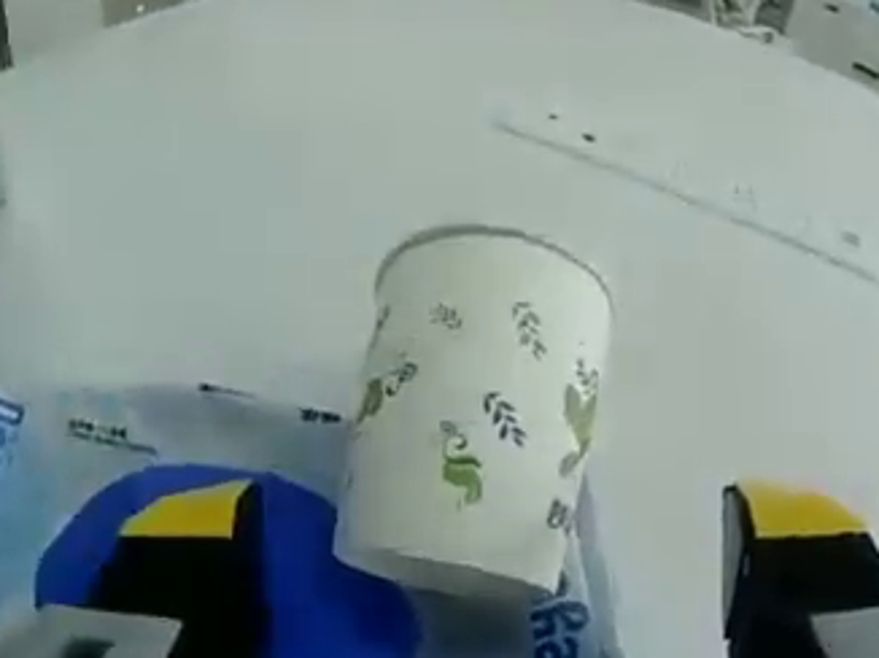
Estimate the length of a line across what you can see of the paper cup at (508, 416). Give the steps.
Actual span ≈ 5.4 cm
Edge pixels: (362, 392), (590, 430)
Span in pixels = √((590 − 362)² + (430 − 392)²) = 231 px
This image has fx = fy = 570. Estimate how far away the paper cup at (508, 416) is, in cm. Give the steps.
Distance from the camera = focal length × actual span / span in pixels = 570 × 5.4 / 231 = 13.3 cm
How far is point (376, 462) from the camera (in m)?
0.112
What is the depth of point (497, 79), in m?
0.453
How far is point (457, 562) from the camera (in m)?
0.097
